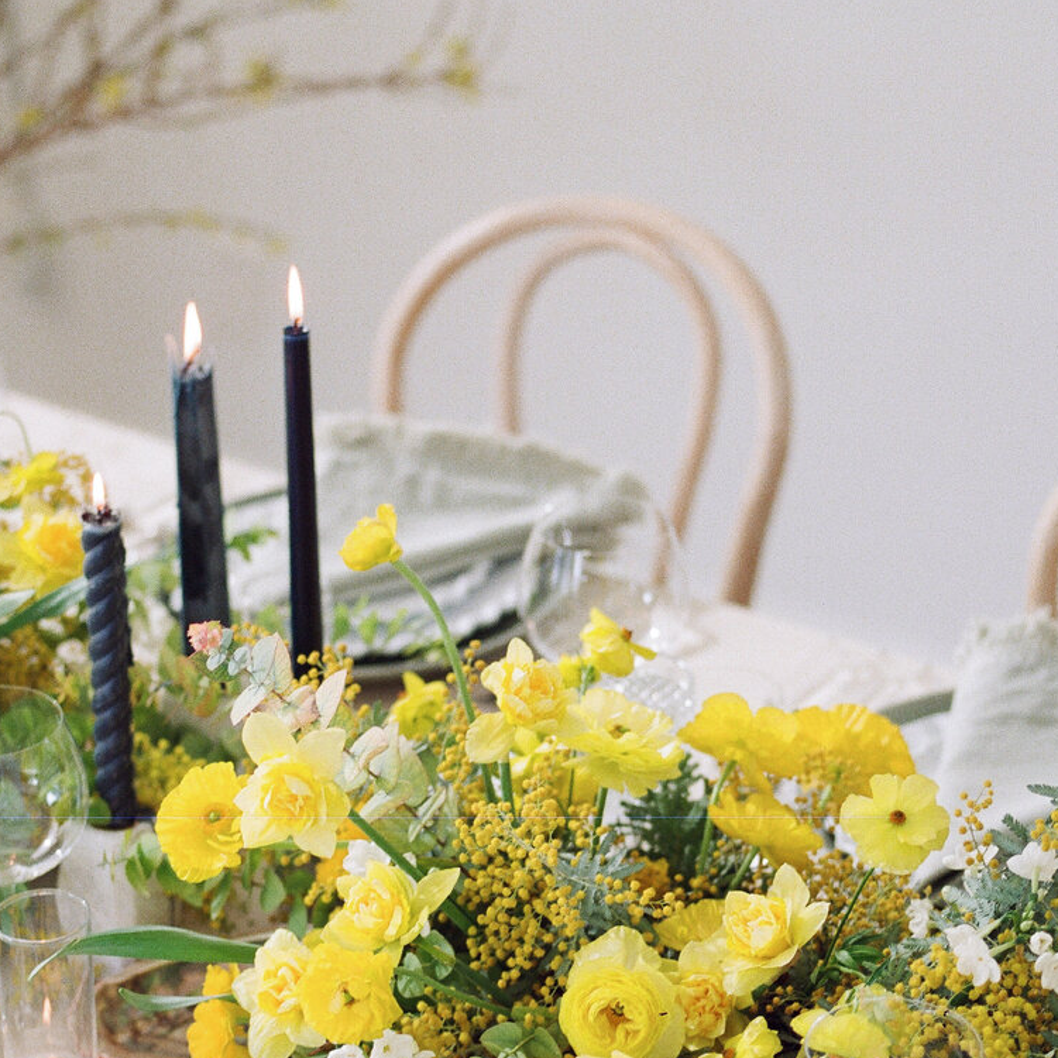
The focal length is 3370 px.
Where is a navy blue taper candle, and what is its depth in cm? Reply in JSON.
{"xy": [302, 481], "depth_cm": 180.7}
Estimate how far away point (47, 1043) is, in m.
1.74
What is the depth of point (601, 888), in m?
1.60
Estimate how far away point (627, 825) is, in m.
1.72
